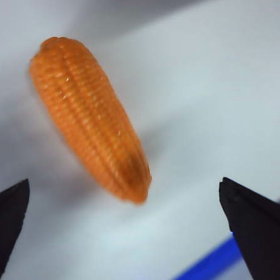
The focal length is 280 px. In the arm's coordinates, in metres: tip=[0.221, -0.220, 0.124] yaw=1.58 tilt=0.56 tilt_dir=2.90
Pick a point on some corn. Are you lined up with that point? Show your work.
Corn: at (89, 118)
Where the gripper would land: (111, 186)
Gap right in the image ≈ -0.018 m
Gap up in the image ≈ 0.045 m
Image right, in the arm's axes = (cos(yaw), sin(yaw)) = (cos(1.58), sin(1.58)) = (-0.009, 1.000)
Image up, in the arm's axes = (-sin(yaw), cos(yaw)) = (-1.000, -0.009)
Move = gap right × image right + gap up × image up = -0.018 × (-0.009, 1.000) + 0.045 × (-1.000, -0.009) = (-0.045, -0.018) m
New position = tip + move = (0.221, -0.220) + (-0.045, -0.018) = (0.176, -0.238) m
Length of the move = √((-0.045)² + (-0.018)²) = 0.048 m
Lined up (within 0.02 m)? 0.048 ≥ 0.02, so no
